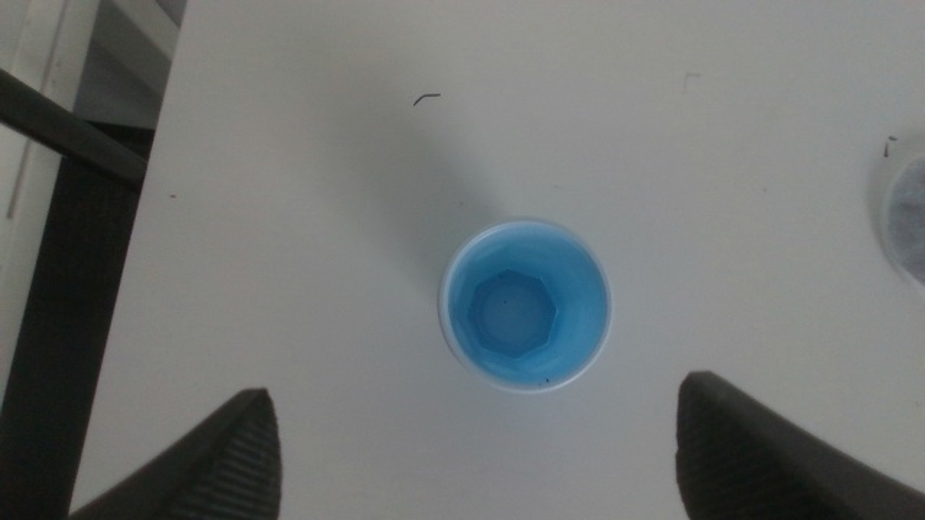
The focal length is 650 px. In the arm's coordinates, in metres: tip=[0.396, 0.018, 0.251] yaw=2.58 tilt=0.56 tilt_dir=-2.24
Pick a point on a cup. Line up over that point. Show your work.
Cup: pixel (523, 305)
Where the gripper would land: (449, 402)
Error right in the image ≈ 0.041 m
Error up in the image ≈ 0.049 m
Image right, in the arm's axes = (cos(yaw), sin(yaw)) = (cos(2.58), sin(2.58)) = (-0.846, 0.533)
Image up, in the arm's axes = (-sin(yaw), cos(yaw)) = (-0.533, -0.846)
Move = error right × image right + error up × image up = 0.041 × (-0.846, 0.533) + 0.049 × (-0.533, -0.846) = (-0.061, -0.020) m
Goal = tip + move = (0.396, 0.018) + (-0.061, -0.020) = (0.335, -0.002) m
Distance to move = √((-0.061)² + (-0.020)²) = 0.064 m
Lined up already (within 0.02 m)? 0.064 ≥ 0.02, so no
